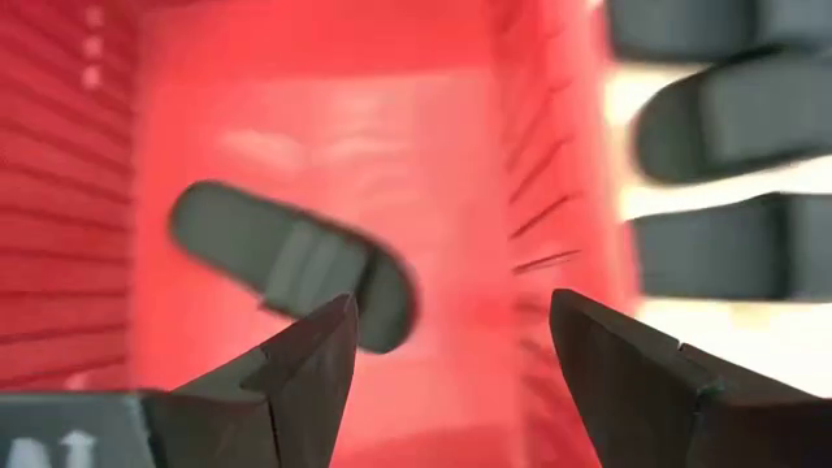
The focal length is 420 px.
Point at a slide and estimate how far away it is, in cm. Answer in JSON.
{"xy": [293, 265], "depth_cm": 36.4}
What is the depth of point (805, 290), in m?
0.337
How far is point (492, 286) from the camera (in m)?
0.412
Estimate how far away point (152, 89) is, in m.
0.461
